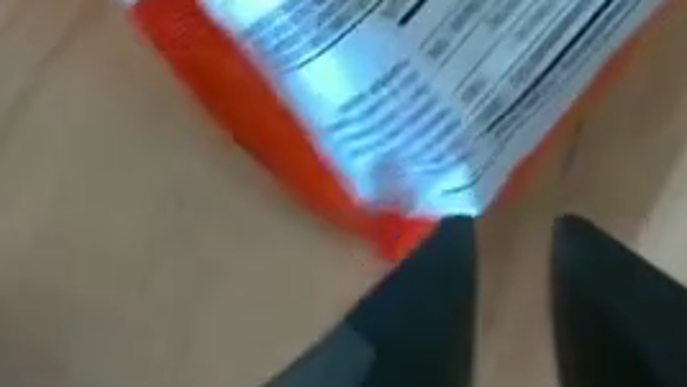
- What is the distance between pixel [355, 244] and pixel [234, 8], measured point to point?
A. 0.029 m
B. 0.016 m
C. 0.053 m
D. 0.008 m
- C. 0.053 m
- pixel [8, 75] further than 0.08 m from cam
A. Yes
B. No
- A. Yes
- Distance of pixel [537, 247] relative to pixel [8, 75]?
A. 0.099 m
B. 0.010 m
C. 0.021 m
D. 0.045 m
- A. 0.099 m
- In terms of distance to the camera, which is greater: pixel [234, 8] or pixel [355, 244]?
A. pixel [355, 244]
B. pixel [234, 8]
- A. pixel [355, 244]
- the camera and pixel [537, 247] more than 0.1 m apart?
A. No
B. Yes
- B. Yes
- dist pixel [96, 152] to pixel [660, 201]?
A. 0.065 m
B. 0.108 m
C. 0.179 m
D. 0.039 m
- B. 0.108 m
